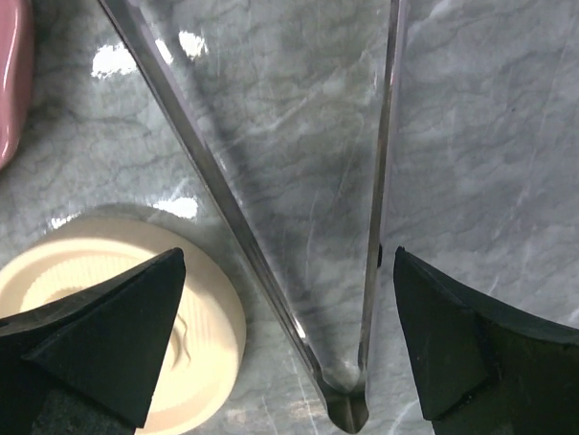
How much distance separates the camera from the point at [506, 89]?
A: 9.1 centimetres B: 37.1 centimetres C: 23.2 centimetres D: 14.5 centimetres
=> D
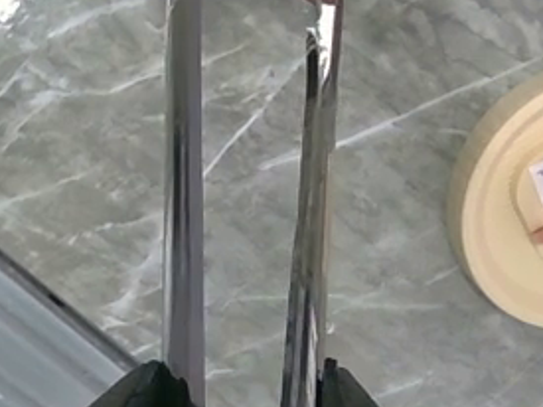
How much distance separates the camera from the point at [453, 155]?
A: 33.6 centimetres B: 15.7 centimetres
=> A
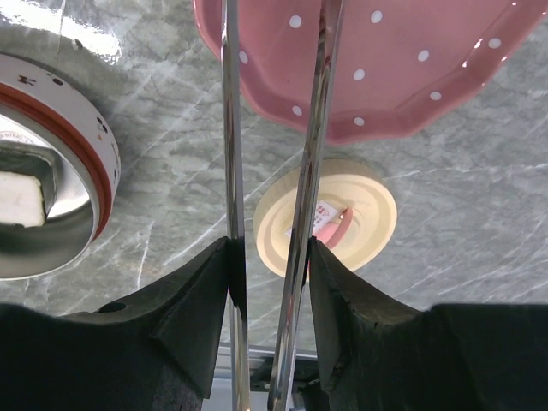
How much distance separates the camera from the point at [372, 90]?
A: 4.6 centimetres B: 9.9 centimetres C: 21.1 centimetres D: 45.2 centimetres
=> C
